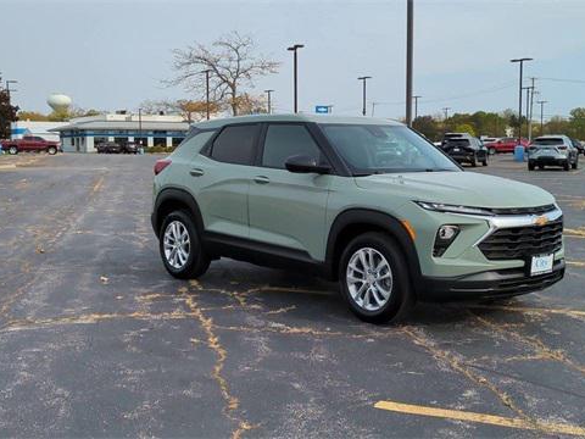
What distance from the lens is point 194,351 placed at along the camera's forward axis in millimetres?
5090

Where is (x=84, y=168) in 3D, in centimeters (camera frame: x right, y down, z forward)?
(-1046, -255, 3561)

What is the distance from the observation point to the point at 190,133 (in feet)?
25.9

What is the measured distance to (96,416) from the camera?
3953 mm

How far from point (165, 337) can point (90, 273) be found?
2916 mm

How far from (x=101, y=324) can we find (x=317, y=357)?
1.98 meters

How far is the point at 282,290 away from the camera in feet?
23.2

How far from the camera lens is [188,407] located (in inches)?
160

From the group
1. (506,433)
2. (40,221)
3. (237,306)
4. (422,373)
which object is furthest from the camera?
(40,221)

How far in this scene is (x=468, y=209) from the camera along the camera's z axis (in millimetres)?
5177

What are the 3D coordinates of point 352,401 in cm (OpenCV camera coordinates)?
(36, 108, 411)

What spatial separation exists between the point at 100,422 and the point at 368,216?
8.61 feet

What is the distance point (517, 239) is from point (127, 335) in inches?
123

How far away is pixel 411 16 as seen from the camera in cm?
1777

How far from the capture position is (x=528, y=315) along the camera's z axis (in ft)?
19.8

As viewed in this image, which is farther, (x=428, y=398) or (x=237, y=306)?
(x=237, y=306)

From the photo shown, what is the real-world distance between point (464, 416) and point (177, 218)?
4543 millimetres

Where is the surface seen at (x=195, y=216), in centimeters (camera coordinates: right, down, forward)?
(-102, -3, 740)

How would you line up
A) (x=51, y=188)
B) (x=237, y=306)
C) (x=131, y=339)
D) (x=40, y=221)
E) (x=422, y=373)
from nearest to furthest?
(x=422, y=373)
(x=131, y=339)
(x=237, y=306)
(x=40, y=221)
(x=51, y=188)

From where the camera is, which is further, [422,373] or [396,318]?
[396,318]

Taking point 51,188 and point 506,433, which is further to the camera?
point 51,188

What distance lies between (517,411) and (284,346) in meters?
1.84

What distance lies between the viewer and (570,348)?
16.7 ft
